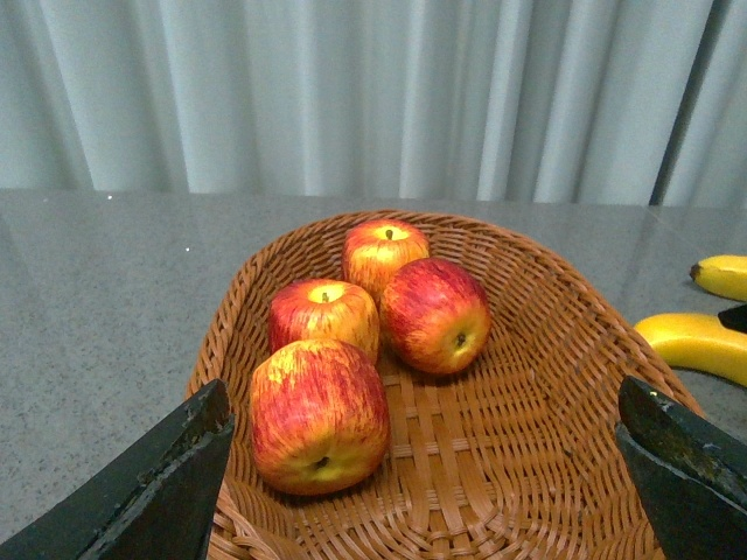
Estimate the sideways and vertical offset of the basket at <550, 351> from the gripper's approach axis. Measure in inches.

Move the gripper 4.3in to the right and 4.8in down.

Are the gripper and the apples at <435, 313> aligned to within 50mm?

No

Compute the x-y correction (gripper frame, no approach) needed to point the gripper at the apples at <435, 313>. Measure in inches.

The in-plane displacement from the gripper axis to the apples at <435, 313> amounts to 1.1in to the right and 3.3in down.

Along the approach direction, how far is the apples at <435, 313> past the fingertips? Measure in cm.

The apples at <435, 313> is 15.4cm ahead.

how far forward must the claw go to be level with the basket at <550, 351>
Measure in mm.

Something like 168mm.

